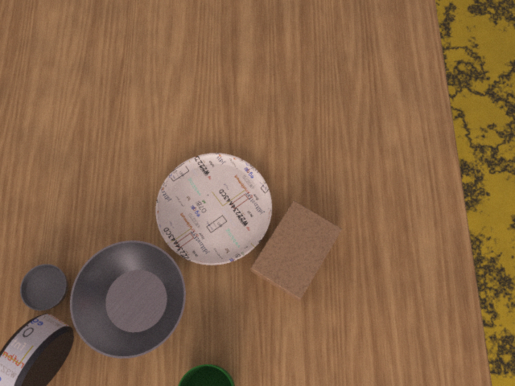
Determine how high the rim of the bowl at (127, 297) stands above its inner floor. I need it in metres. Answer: 0.036 m
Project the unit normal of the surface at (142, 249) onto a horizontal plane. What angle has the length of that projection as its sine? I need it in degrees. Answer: 57 deg
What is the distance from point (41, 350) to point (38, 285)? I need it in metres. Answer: 0.115 m
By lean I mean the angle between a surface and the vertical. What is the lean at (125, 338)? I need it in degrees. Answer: 38 deg
